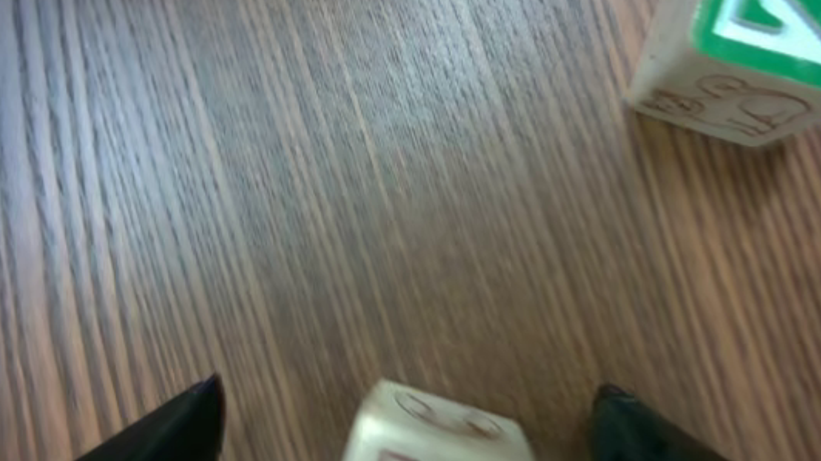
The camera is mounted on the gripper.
The arm's lateral step to align the jaws with the green-faced wooden cube is 5.8 centimeters to the right.
Projected onto the approach axis, the distance from the fingertips to the green-faced wooden cube comes to 1.3 centimeters.
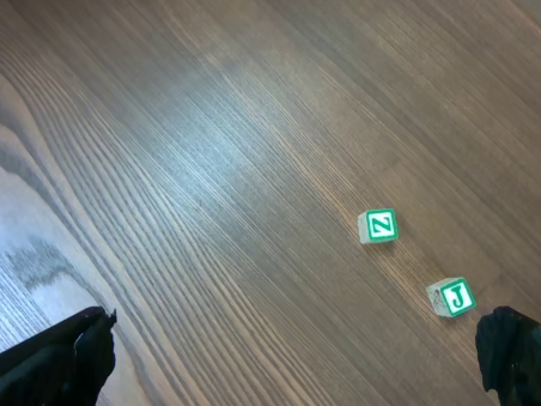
The arm's lateral step to align the jaws with the green-faced wooden cube at (378,226) is 7.3 centimeters to the right.
Projected onto the approach axis, the distance from the fingertips to the green-faced wooden cube at (378,226) comes to 25.7 centimeters.
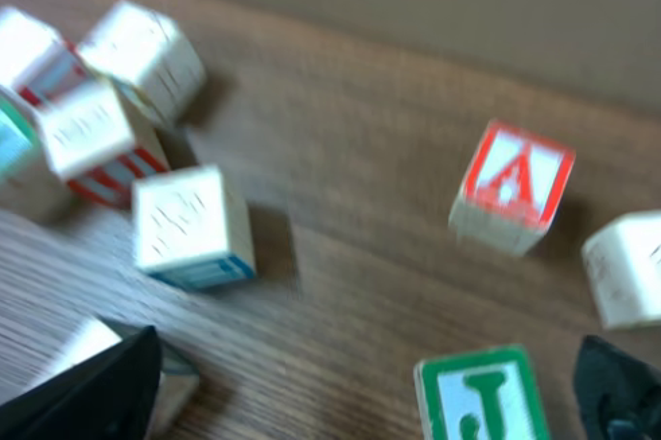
The arm's lateral step to align the jaws with the green-faced wooden cube at (477,393) is 2.9 centimeters to the right.
Projected onto the approach axis, the distance from the fingertips to the green-faced wooden cube at (477,393) comes to 1.2 centimeters.
